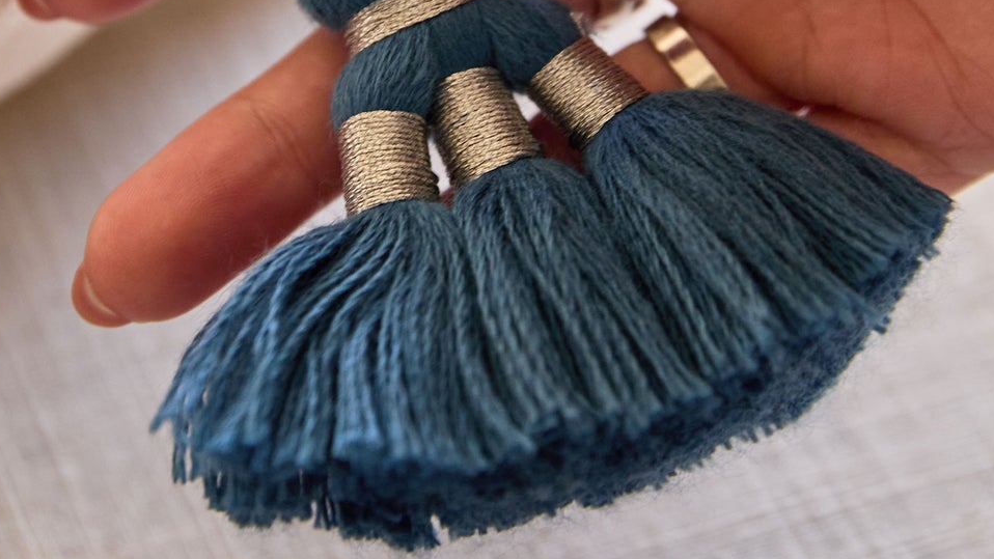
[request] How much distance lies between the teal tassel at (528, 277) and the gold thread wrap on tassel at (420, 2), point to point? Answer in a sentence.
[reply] As the crow flies, the teal tassel at (528, 277) to the gold thread wrap on tassel at (420, 2) is 33 mm.
